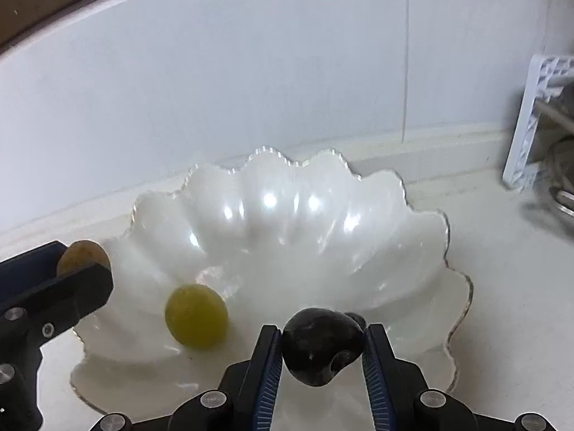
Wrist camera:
At a constant speed, which of the dark wrinkled fruit at (321, 340) or the small yellow fruit at (194, 310) would the camera reach later if heading straight for it? Answer in JSON. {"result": "the small yellow fruit"}
Picture this frame reflected across its horizontal center line. On which side of the small yellow fruit at (194, 310), right or left, does the dark wrinkled fruit at (321, 340) land? Answer in JSON. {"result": "right"}
Looking from the camera, on which side of the dark wrinkled fruit at (321, 340) would you fail to find the small yellow fruit at (194, 310), left or right? Answer in JSON. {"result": "right"}
